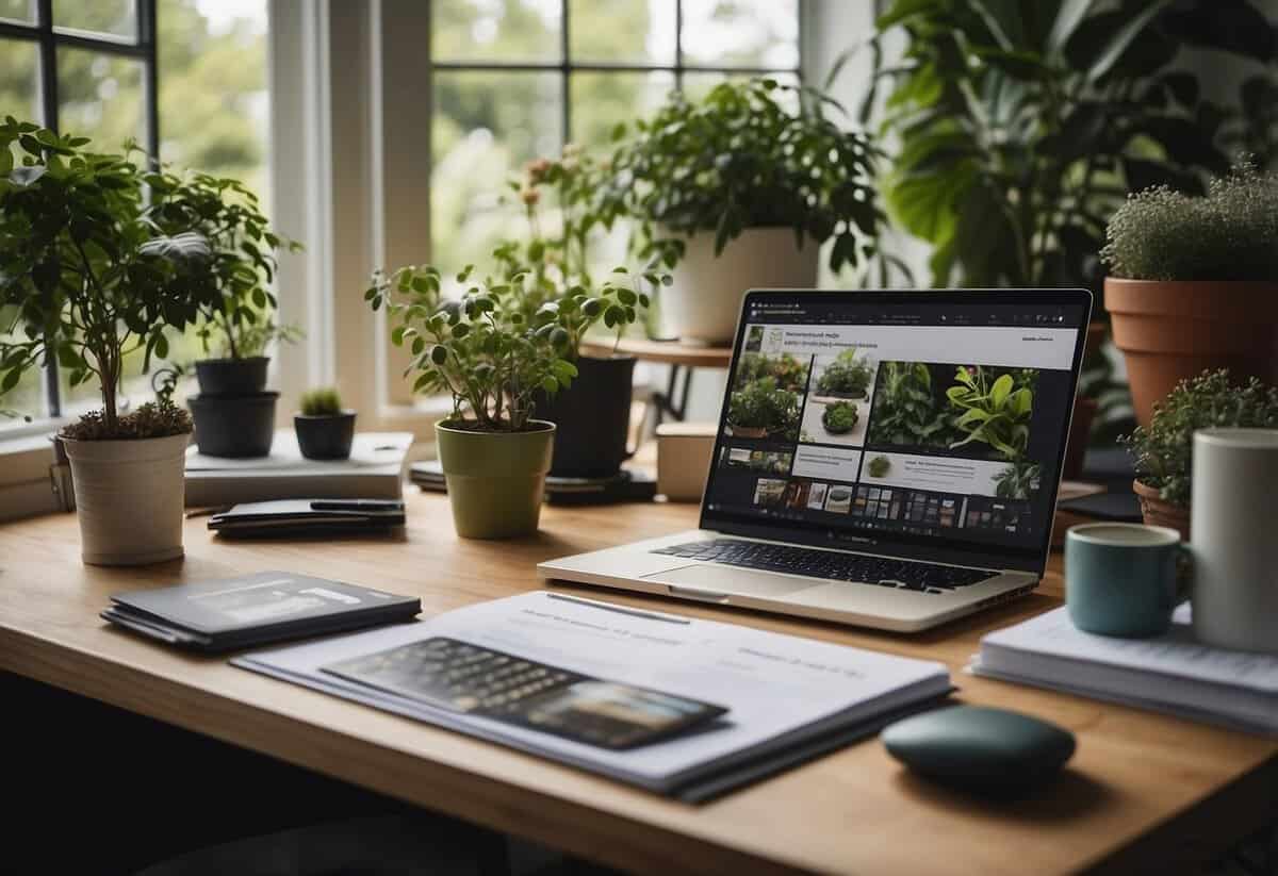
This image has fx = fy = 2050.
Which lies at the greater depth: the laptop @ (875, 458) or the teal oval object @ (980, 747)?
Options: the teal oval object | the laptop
the laptop
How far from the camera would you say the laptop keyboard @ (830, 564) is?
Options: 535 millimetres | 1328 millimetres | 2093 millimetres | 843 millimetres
1328 millimetres
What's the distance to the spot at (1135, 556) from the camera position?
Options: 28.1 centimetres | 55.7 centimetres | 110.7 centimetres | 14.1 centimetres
110.7 centimetres
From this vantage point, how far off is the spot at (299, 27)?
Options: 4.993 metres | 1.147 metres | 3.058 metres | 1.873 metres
1.873 metres
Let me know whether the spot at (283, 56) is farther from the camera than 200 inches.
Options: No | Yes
No
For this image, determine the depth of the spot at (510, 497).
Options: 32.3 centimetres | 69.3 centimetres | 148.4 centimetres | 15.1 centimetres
148.4 centimetres
